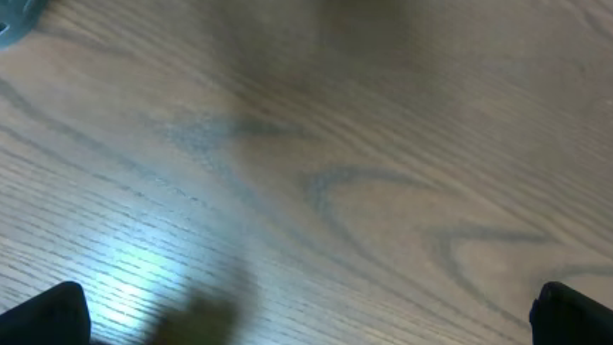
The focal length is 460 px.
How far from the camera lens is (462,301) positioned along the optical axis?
14.59 inches

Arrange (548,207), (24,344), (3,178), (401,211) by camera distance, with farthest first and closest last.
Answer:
(548,207)
(401,211)
(3,178)
(24,344)

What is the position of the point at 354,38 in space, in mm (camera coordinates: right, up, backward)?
(37, 103, -349)

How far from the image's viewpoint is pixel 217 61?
1.075 ft

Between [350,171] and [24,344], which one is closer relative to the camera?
[24,344]

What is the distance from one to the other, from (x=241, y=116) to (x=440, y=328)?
8.91 inches

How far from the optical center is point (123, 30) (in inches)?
12.36

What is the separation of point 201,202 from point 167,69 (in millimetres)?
97

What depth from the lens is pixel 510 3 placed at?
377 millimetres

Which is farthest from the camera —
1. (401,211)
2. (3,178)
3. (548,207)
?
(548,207)

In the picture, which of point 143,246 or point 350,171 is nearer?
point 143,246

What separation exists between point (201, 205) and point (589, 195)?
1.065 ft

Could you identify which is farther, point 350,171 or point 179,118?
point 350,171

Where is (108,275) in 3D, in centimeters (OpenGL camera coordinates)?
(-13.5, -6.9, -31.5)

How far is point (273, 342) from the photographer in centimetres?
33.9

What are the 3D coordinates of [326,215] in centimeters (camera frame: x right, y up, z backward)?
(1.5, -3.2, -34.6)

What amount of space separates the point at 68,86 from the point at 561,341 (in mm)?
317

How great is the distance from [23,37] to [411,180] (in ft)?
0.96

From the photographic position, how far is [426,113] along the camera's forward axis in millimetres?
363

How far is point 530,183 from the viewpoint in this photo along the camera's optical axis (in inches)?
15.05

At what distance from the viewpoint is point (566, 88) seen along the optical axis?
15.32 inches

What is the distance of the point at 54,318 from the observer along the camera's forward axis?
0.278ft

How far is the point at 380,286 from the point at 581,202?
0.19 meters
